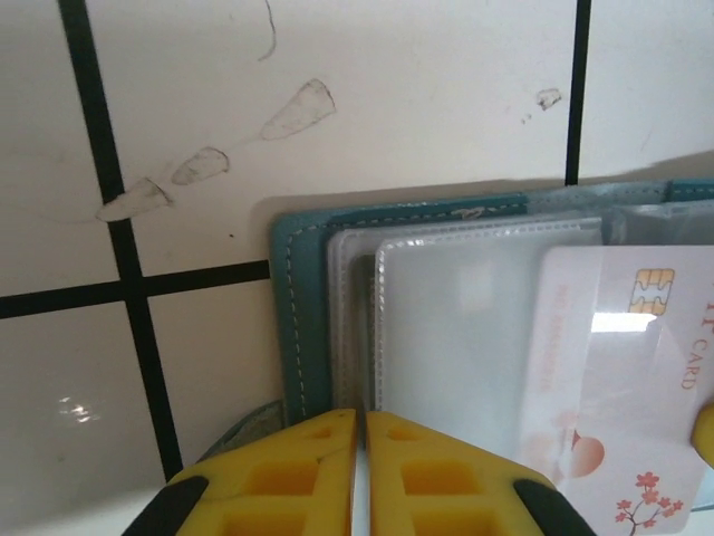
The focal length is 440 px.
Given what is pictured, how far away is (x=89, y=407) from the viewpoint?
0.09m

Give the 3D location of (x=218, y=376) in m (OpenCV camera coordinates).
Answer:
(-0.028, 0.022, 0.091)

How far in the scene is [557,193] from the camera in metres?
0.10

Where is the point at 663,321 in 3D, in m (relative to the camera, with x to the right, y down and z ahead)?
(0.072, 0.012, 0.102)

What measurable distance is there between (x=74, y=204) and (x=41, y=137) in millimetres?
11

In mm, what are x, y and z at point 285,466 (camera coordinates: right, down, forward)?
(-11, 31, 70)

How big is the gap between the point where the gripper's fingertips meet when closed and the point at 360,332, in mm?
22

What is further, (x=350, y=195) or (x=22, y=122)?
(x=350, y=195)

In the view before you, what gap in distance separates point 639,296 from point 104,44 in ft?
0.39

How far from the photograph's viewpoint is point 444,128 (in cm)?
9.3

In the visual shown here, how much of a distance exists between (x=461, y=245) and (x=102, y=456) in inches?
3.30

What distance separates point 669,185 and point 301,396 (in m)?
0.11

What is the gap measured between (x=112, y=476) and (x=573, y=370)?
0.343 ft

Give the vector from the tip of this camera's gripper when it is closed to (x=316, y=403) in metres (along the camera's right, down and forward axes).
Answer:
(-0.010, -0.005, 0.002)

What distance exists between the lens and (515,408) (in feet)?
0.34

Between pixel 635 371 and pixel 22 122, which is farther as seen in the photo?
pixel 635 371

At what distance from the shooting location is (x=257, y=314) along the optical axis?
9.1cm

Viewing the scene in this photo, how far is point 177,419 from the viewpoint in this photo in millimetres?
91

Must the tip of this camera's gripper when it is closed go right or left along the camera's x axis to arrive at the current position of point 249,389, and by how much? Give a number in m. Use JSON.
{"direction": "left", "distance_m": 0.024}

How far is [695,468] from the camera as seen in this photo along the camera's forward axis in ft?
0.39

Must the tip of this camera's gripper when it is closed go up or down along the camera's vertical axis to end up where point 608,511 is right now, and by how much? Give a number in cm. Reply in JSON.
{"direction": "down", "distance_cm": 3.2}

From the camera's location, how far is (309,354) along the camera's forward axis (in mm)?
93

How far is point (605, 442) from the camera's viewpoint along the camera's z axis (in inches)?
4.40
